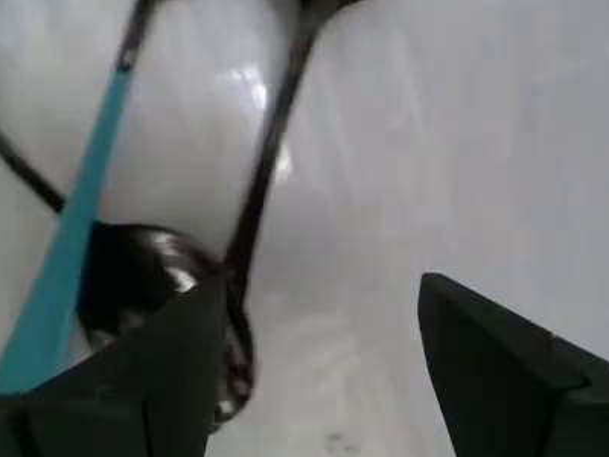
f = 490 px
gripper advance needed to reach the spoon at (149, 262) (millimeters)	20
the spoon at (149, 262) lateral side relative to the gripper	left
